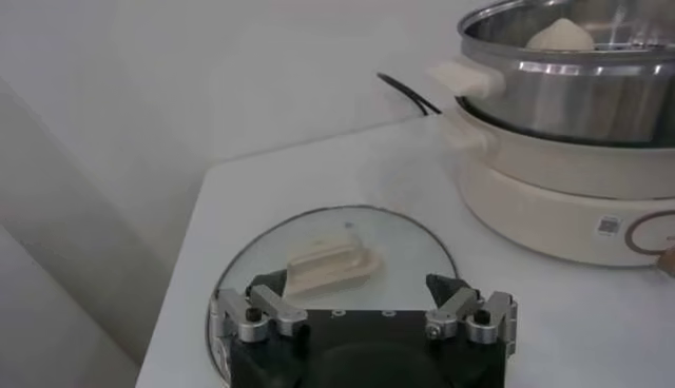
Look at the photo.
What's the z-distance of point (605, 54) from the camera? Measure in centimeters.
about 24.9 cm
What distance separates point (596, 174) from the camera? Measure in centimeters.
about 29.5 cm
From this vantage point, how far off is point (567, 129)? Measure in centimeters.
about 28.7 cm
